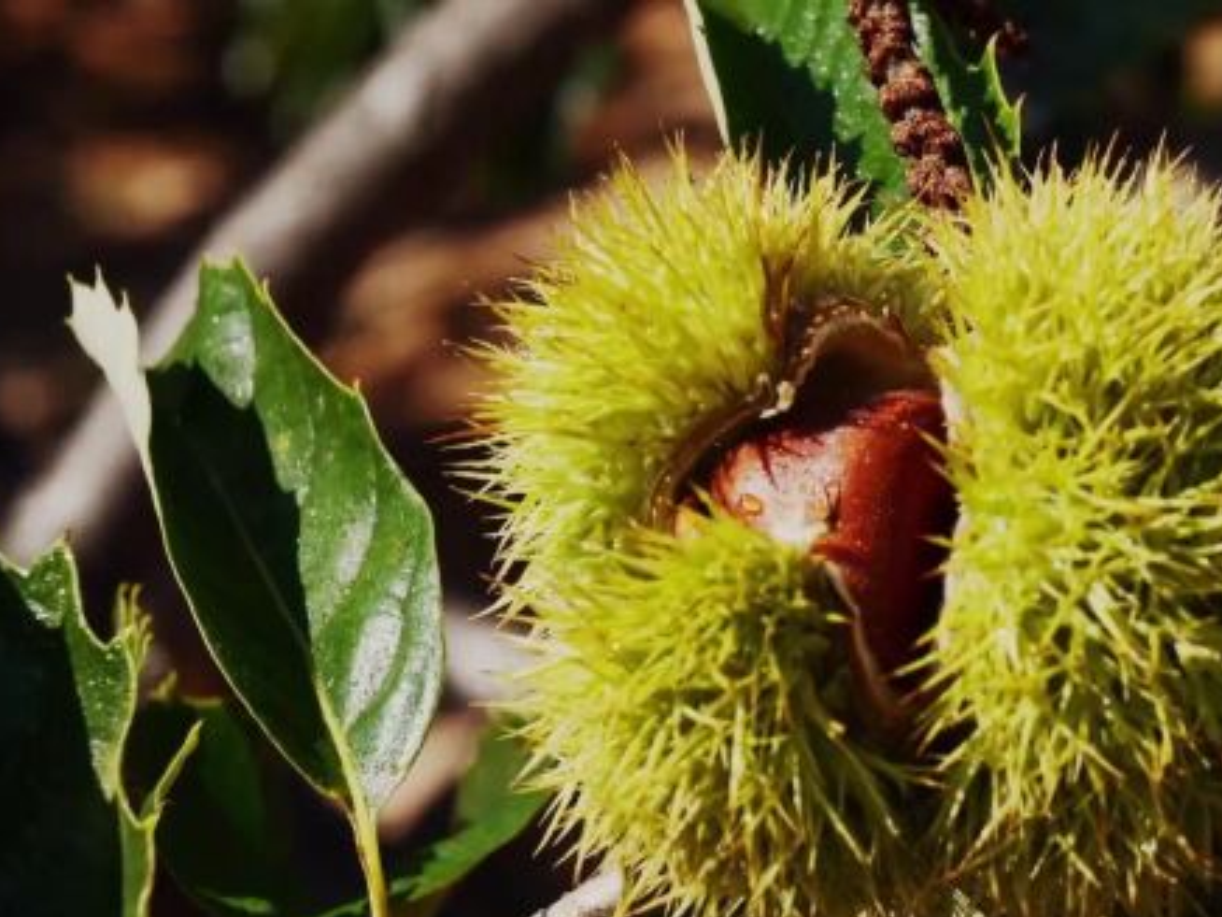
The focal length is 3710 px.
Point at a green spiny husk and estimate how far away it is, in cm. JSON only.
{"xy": [710, 607], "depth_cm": 32.0}
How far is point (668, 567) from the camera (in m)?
0.323
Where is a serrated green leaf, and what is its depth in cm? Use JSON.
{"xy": [287, 539], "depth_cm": 40.7}
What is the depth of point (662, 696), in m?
0.323
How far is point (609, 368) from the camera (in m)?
0.332
